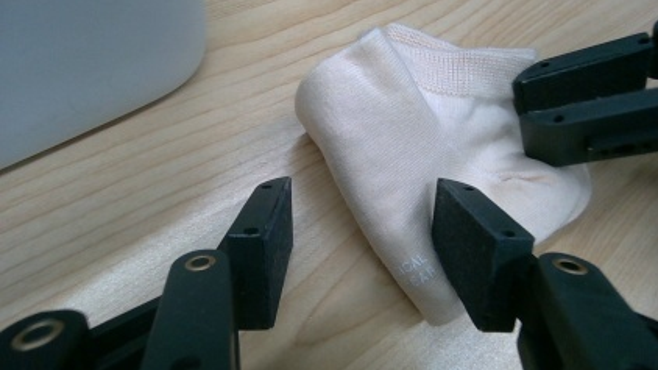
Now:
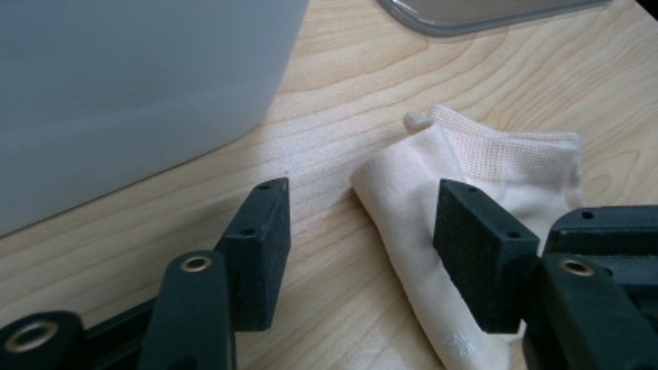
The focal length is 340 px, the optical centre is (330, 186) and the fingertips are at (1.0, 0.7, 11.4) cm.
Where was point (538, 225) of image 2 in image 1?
[510, 147]
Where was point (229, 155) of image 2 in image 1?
[165, 111]
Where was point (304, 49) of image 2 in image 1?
[248, 2]
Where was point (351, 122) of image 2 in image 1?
[300, 66]
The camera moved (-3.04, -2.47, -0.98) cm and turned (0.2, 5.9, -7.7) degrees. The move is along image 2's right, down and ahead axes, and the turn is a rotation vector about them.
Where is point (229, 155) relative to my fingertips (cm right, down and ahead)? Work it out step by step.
Same point in image 1: (165, 111)
Lens distortion: small
With the camera's turn undone = (165, 111) rotated by (-0.2, -5.9, 7.7) degrees = (132, 83)
Disparity in x = 132 − 229 = -97 px
Pixels from centre = 132 − 330 = -198 px
Depth = (focal length × move right − pixels from centre × move ahead) / disparity = (340 × (-3.04) − (-198) × (-0.98)) / (-97) = (-1033.6 − 194.04) / (-97) = -1227.64 / (-97) = 12.7 cm
Right of the camera = (x − centre x) × depth / focal length = (229 − 330) × 12.7 / 340 = -3.8 cm
Down from the camera = (y − centre y) × depth / focal length = (155 − 186) × 12.7 / 340 = -1.2 cm
From the fingertips = (right, down, depth) − fingertips = (-3.8, -1.2, 12.7) − (1.0, 0.7, 11.4) = (-4.8, -1.9, 1.3) cm
Between the fingers? no
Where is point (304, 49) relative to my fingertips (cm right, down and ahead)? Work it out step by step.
Same point in image 1: (248, 2)
Lens distortion: small
With the camera's turn undone = (248, 2) rotated by (-0.2, -5.9, 7.7) degrees = (237, -13)
Disparity in x = 237 − 304 = -67 px
Pixels from centre = 237 − 330 = -93 px
Depth = (focal length × move right − pixels from centre × move ahead) / disparity = (340 × (-3.04) − (-93) × (-0.98)) / (-67) = (-1033.6 − 91.14) / (-67) = -1124.74 / (-67) = 16.8 cm
Right of the camera = (x − centre x) × depth / focal length = (304 − 330) × 16.8 / 340 = -1.3 cm
Down from the camera = (y − centre y) × depth / focal length = (49 − 186) × 16.8 / 340 = -6.8 cm
From the fingertips = (right, down, depth) − fingertips = (-1.3, -6.8, 16.8) − (1.0, 0.7, 11.4) = (-2.3, -7.5, 5.4) cm
Between the fingers? no
